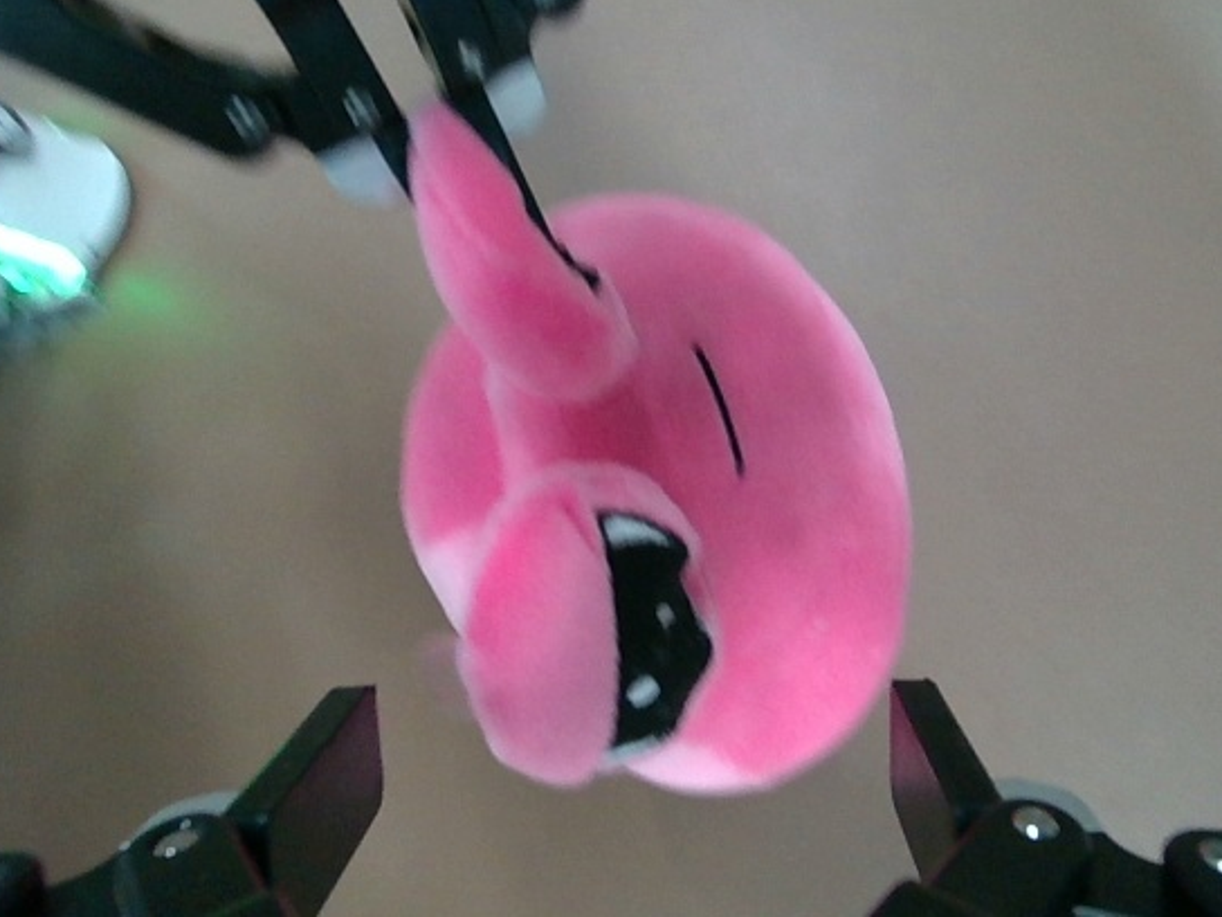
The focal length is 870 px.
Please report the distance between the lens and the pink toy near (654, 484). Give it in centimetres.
19.7
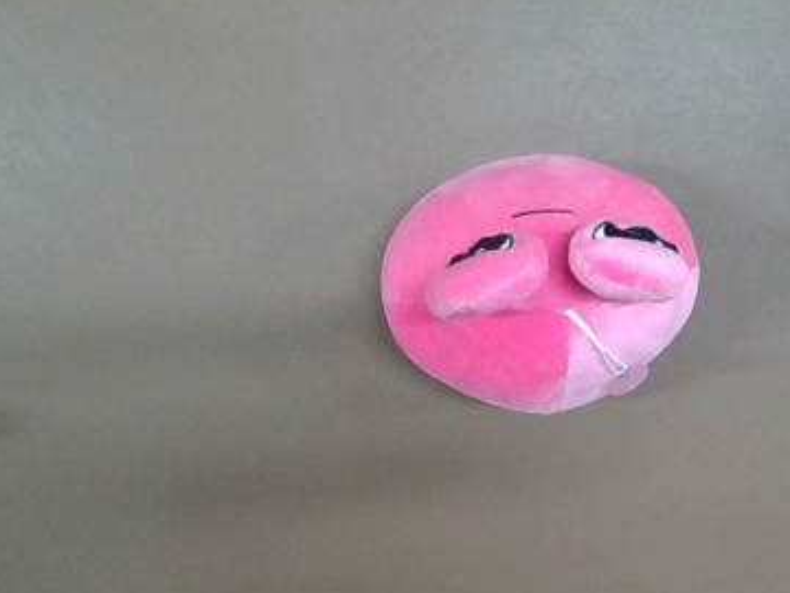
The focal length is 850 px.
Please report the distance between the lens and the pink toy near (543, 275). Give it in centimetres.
40.2
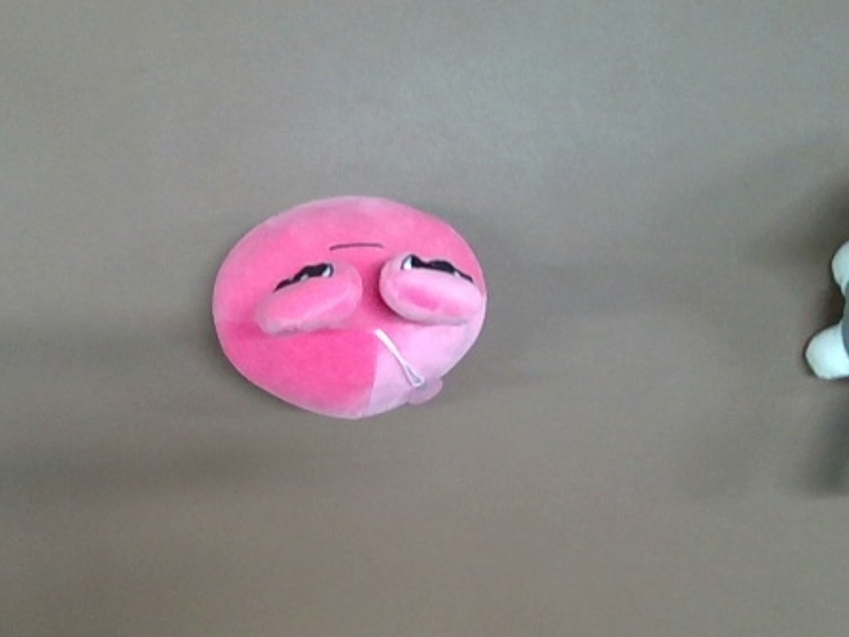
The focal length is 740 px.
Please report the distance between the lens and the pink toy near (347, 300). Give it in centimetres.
39.8
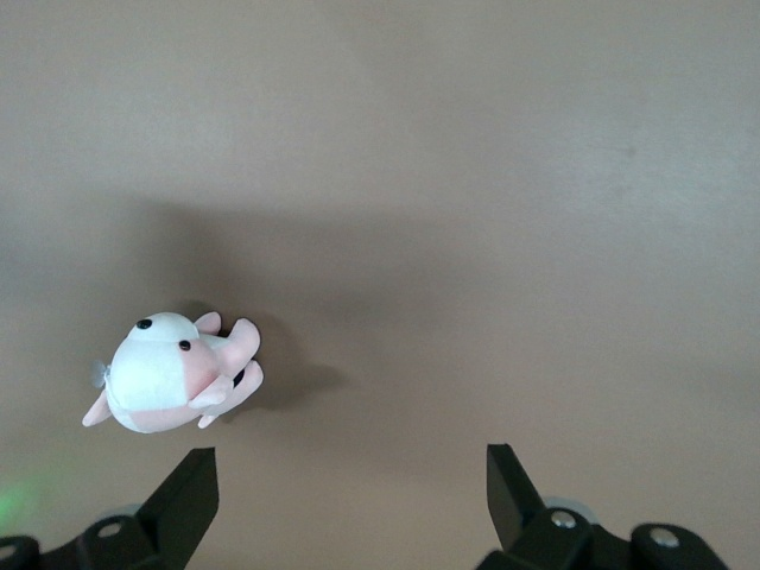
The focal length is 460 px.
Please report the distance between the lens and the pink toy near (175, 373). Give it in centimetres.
42.9
